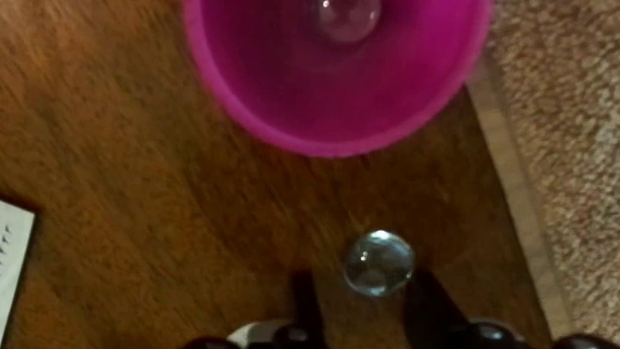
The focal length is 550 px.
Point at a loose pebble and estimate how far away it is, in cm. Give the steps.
Position in the image: (379, 264)
Opposite edges: (347, 253), (413, 275)
Apparent size = √((413 − 347)² + (275 − 253)²) = 70 px
Actual size ≈ 2.1 cm
Depth = focal length × actual size / apparent size = 550 × 2.1 / 70 = 16.5 cm
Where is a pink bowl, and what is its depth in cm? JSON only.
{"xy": [333, 123], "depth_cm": 12.8}
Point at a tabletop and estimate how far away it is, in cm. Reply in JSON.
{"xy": [80, 75], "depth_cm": 14.3}
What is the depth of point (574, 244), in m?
0.161
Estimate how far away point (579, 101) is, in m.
0.144
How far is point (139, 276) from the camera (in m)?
0.167
